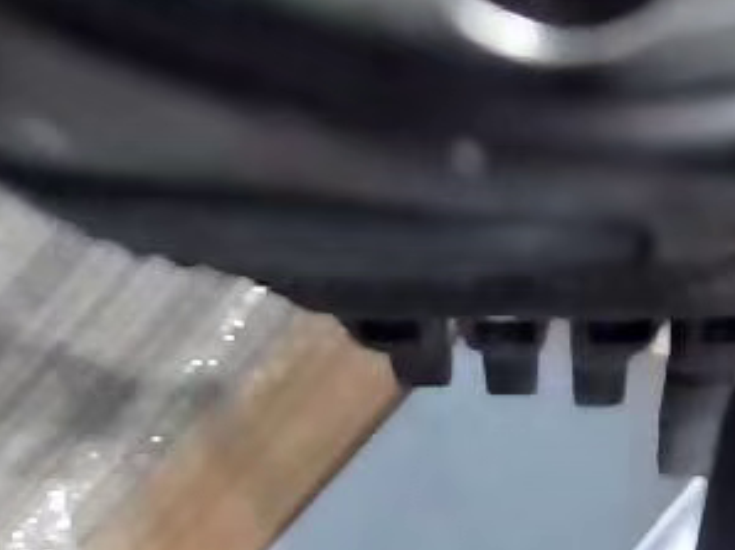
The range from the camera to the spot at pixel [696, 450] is 4.4 in.
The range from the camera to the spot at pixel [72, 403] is 30.8 in.
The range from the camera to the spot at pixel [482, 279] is 2.7 in.
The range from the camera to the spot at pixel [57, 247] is 28.5 in.
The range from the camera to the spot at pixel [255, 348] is 31.2 in.
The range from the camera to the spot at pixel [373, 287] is 2.9 in.
